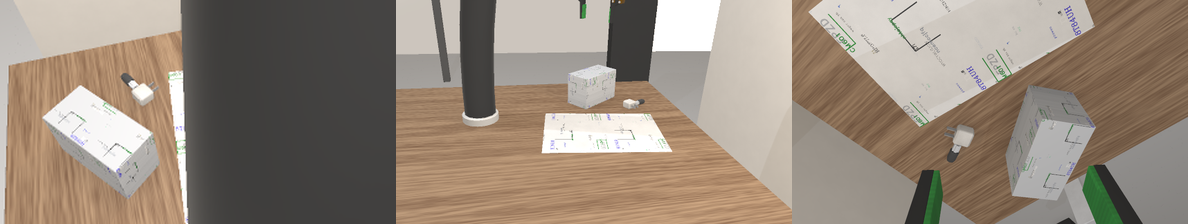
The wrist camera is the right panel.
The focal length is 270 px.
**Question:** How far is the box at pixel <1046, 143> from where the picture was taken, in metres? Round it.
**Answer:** 0.34 metres

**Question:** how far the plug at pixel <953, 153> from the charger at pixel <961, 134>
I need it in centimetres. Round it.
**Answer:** 5 centimetres

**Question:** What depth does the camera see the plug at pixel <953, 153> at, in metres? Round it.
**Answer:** 0.44 metres

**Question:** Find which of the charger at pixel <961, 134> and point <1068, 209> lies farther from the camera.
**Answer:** point <1068, 209>

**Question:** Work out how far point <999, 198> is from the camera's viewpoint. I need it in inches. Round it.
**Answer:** 21 inches

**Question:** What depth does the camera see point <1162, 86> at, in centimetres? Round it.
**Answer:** 41 centimetres

